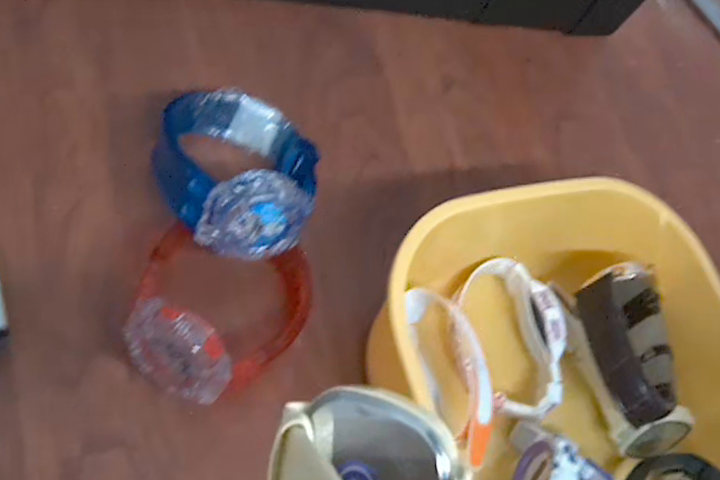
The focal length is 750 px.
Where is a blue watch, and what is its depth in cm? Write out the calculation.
Pixel: (250, 210)
Endpoints: (153, 152), (314, 197)
Size in the image = √((314 − 153)² + (197 − 152)²) = 167 px
Physical size ≈ 6.3 cm
Distance = focal length × physical size ÷ size in the image = 750 × 6.3 ÷ 167 = 28.3 cm
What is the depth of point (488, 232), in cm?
32.1
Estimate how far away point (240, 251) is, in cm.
28.9
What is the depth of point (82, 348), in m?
0.27
